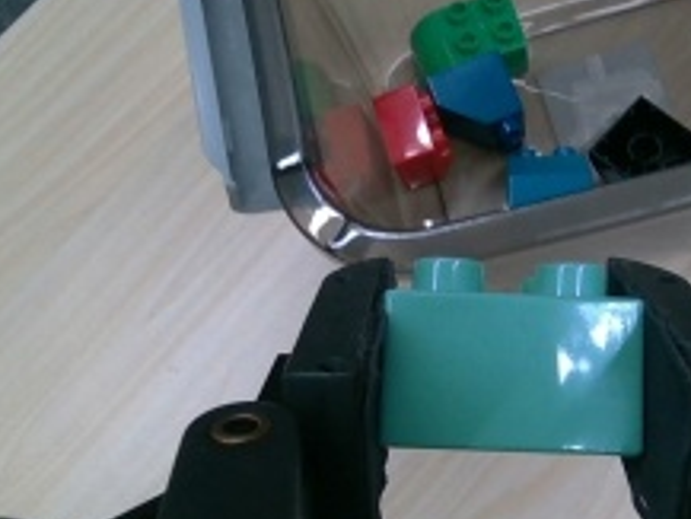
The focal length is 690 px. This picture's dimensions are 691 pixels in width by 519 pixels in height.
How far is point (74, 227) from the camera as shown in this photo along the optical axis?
1.144ft

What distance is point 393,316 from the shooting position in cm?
9.2

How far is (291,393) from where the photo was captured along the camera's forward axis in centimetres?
7.6

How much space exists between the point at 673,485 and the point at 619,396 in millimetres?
15

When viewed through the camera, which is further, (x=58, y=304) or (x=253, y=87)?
(x=58, y=304)

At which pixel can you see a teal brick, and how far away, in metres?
(514,377), 0.088 metres

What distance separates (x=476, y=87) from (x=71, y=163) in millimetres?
204

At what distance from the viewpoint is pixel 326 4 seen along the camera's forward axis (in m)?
0.265

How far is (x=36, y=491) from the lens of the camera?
1.035ft

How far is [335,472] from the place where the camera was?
7.6 centimetres

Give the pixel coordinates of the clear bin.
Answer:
(657, 189)

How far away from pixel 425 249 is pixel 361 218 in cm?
1.9

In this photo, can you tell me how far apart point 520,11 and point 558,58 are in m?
0.029

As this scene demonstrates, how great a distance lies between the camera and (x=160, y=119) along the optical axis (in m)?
0.354

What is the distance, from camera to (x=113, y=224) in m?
0.344

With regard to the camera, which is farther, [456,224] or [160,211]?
[160,211]

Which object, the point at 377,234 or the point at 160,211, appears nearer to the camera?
the point at 377,234

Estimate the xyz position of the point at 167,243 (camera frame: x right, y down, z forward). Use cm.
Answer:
(-8.1, -0.7, 33.3)

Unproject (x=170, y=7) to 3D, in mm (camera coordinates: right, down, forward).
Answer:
(-88, -128, 372)
